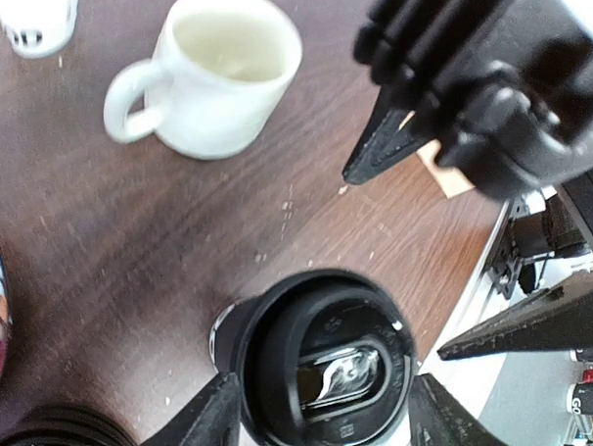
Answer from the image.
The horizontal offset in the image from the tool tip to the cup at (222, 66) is 8.7 centimeters left.
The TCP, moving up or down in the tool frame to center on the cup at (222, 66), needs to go 10.3 centimeters up.
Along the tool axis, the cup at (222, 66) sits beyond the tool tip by 21.6 centimeters.
